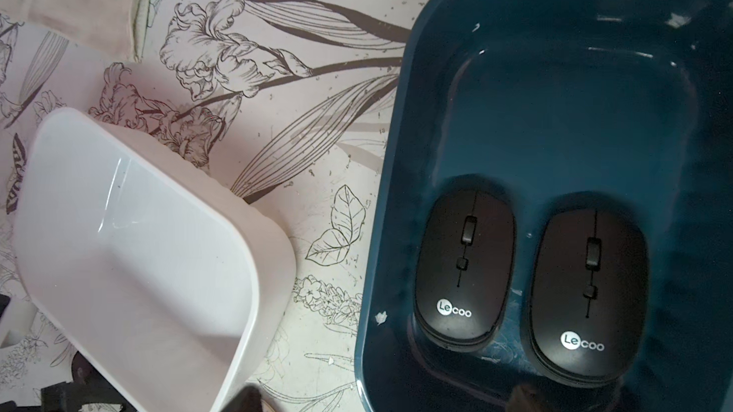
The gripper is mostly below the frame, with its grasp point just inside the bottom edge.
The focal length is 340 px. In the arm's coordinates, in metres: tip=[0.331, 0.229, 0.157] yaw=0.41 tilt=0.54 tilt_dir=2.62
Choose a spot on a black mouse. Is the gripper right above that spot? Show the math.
Black mouse: pixel (465, 263)
Going straight down, the gripper lands at: (452, 298)
Offset right in the image ~ 0.007 m
Offset up in the image ~ 0.020 m
Image right, in the arm's axes = (cos(yaw), sin(yaw)) = (cos(0.41), sin(0.41)) = (0.917, 0.399)
Image up, in the arm's axes = (-sin(yaw), cos(yaw)) = (-0.399, 0.917)
Move = offset right * image right + offset up * image up = 0.007 * (0.917, 0.399) + 0.020 * (-0.399, 0.917) = (-0.002, 0.021) m
Goal = tip + move = (0.331, 0.229) + (-0.002, 0.021) = (0.329, 0.250) m
Distance to move = sqrt((-0.002)**2 + 0.021**2) = 0.021 m
Lined up (within 0.02 m)? 0.021 >= 0.02, so no
